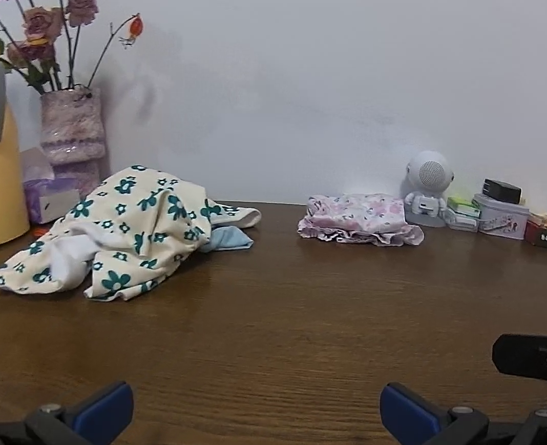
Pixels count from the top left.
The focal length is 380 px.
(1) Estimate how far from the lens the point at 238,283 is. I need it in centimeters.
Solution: 38.0
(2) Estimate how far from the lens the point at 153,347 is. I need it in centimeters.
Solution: 26.3
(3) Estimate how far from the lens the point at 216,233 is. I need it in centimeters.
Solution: 46.8
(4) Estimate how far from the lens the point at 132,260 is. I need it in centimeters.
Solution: 37.2
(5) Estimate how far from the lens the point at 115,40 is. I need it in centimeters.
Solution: 70.1
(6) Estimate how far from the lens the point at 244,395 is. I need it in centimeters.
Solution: 21.8
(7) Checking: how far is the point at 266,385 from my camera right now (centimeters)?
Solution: 22.9
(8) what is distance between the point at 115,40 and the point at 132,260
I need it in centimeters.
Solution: 58.0
